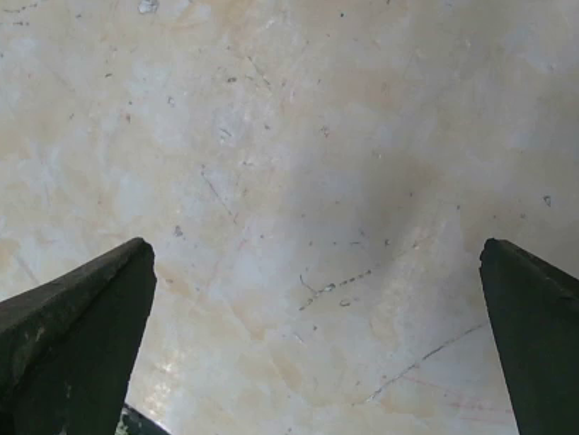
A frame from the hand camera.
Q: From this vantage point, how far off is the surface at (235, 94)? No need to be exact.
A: about 8 in
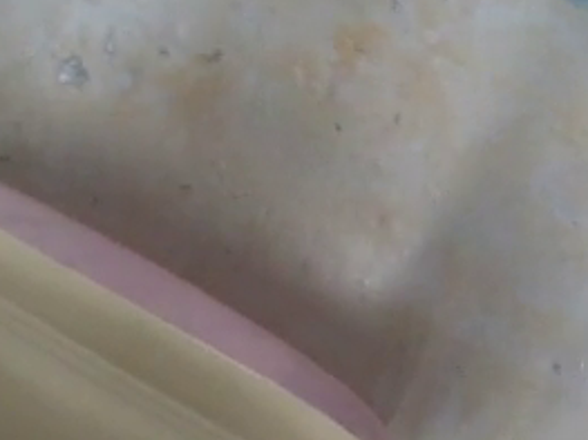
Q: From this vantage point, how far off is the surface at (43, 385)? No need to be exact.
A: about 11 in
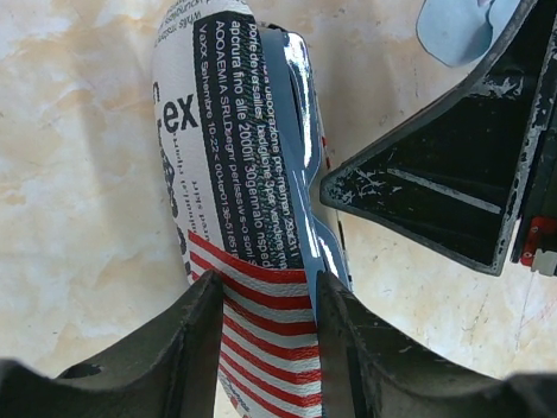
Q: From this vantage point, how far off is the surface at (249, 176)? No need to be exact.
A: about 5 in
